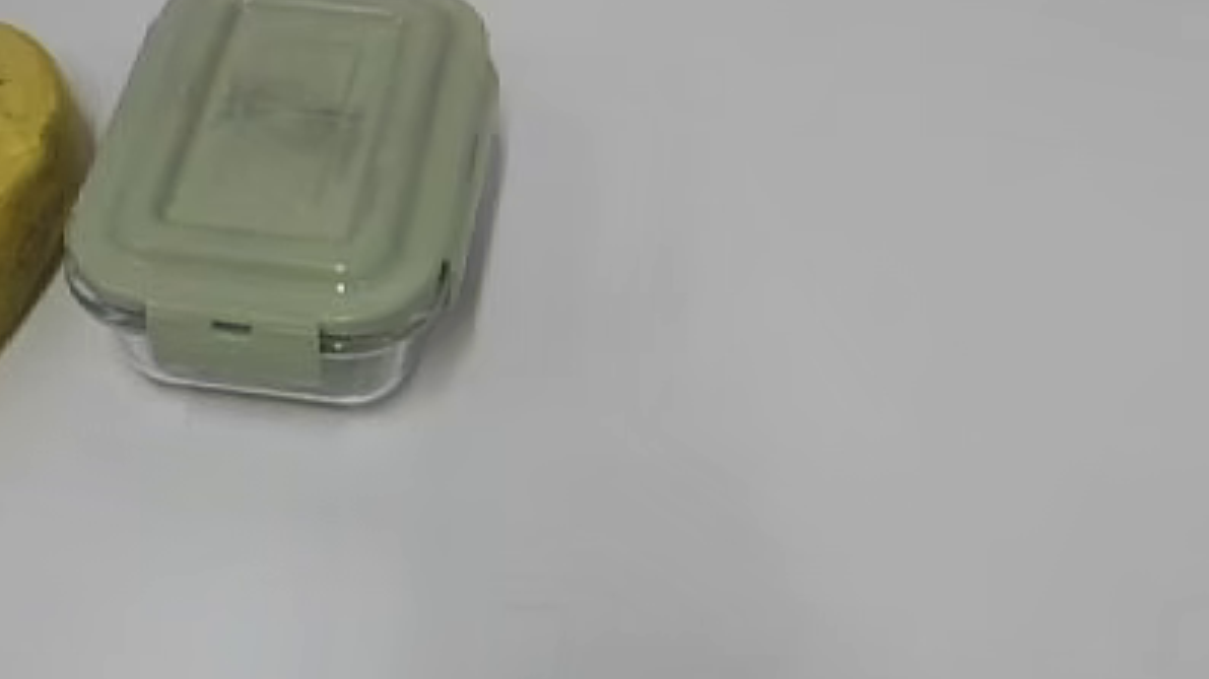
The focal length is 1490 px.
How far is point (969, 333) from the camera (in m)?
0.45
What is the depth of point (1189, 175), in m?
0.48
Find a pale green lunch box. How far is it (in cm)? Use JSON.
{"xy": [269, 235], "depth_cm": 39.2}
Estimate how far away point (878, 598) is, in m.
0.40
